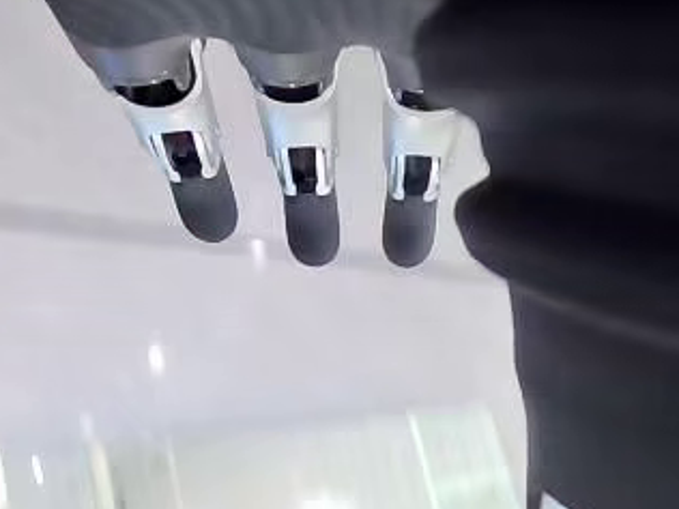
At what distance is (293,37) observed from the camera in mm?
90

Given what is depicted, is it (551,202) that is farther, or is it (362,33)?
(362,33)

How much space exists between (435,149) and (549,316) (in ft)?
0.310

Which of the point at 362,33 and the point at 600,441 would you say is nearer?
the point at 600,441

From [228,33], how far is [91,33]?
2.1 centimetres

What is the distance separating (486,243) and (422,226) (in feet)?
0.437

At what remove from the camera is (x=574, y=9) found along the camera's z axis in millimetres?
50

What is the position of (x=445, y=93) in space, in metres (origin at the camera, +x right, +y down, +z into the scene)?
(0.011, -0.016, 0.066)

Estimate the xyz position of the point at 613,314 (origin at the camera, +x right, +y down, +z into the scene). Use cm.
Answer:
(2.4, 0.5, 5.4)

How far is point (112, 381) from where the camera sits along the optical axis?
21.93 inches

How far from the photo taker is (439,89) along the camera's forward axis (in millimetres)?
67

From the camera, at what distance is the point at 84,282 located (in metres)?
0.597

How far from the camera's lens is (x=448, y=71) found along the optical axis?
0.206 ft

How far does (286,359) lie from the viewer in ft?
2.210

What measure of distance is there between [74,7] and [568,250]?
0.073 meters

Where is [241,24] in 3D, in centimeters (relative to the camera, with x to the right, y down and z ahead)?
(-1.2, -2.9, 9.0)

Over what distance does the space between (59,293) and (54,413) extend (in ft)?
0.356

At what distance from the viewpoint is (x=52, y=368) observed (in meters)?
0.538

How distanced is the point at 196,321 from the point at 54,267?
4.82 inches

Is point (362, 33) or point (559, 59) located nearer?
point (559, 59)

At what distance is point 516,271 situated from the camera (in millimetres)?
61
